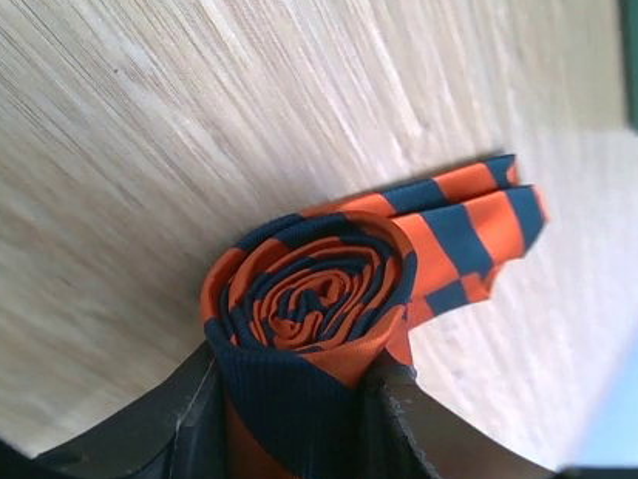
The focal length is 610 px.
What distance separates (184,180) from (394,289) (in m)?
0.06

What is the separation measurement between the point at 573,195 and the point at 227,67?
266 millimetres

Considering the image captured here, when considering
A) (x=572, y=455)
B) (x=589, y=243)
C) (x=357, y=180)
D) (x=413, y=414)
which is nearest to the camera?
(x=413, y=414)

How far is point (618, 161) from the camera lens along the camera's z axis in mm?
394

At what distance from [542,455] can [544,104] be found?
341 millimetres

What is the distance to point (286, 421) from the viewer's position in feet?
0.38

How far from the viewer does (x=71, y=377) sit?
0.13m

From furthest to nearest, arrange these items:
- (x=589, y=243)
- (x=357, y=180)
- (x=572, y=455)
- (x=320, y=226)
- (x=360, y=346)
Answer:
(x=572, y=455)
(x=589, y=243)
(x=357, y=180)
(x=320, y=226)
(x=360, y=346)

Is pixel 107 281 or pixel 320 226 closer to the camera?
pixel 107 281

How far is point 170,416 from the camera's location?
8.9 cm

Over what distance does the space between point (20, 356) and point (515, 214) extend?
19.1 cm

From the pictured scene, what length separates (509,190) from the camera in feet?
0.80

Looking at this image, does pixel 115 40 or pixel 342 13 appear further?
pixel 342 13

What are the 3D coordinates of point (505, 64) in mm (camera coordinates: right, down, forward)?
(73, -68, 241)

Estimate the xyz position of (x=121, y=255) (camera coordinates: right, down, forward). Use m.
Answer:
(-0.044, 0.004, 0.134)

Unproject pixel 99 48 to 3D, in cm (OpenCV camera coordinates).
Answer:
(-4.2, -3.6, 11.7)

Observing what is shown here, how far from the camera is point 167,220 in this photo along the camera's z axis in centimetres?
14.1

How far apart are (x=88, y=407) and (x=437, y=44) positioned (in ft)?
0.50

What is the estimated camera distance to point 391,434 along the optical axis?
3.66 inches

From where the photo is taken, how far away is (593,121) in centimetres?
33.6

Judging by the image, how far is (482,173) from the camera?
0.24 m

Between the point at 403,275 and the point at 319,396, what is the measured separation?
0.04 meters

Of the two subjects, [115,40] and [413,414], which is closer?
[413,414]
